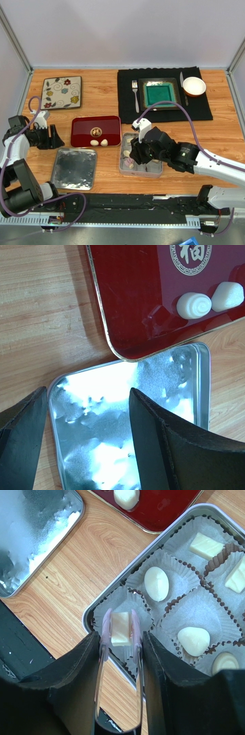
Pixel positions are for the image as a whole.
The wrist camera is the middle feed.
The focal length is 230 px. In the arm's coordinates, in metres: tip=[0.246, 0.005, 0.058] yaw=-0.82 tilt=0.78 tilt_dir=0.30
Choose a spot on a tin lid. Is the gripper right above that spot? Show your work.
Tin lid: pixel (157, 374)
Spot straight below the gripper: (65, 377)
Offset right in the picture ≈ 0.101 m
Offset up in the picture ≈ -0.006 m
Picture right, in the arm's axes = (cos(yaw), sin(yaw)) = (cos(-0.82), sin(-0.82)) = (0.682, -0.731)
Picture up, in the arm's axes = (-sin(yaw), cos(yaw)) = (0.731, 0.682)
Move = offset right · picture right + offset up · picture up = 0.101 · (0.682, -0.731) + (-0.006) · (0.731, 0.682) = (0.064, -0.078) m
Goal = tip + move = (0.246, 0.005) + (0.064, -0.078) = (0.310, -0.073) m
Length of the move = √(0.064² + (-0.078)²) = 0.101 m
Lined up (within 0.02 m)? 0.101 ≥ 0.02, so no
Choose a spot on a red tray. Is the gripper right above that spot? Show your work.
Red tray: pixel (135, 301)
Spot straight below the gripper: (65, 377)
Offset right in the picture ≈ 0.067 m
Offset up in the picture ≈ 0.066 m
Picture right, in the arm's axes = (cos(yaw), sin(yaw)) = (cos(-0.82), sin(-0.82)) = (0.682, -0.731)
Picture up, in the arm's axes = (-sin(yaw), cos(yaw)) = (0.731, 0.682)
Move = offset right · picture right + offset up · picture up = 0.067 · (0.682, -0.731) + 0.066 · (0.731, 0.682) = (0.094, -0.004) m
Goal = tip + move = (0.246, 0.005) + (0.094, -0.004) = (0.340, 0.001) m
Length of the move = √(0.094² + (-0.004)²) = 0.094 m
Lined up (within 0.02 m)? 0.094 ≥ 0.02, so no
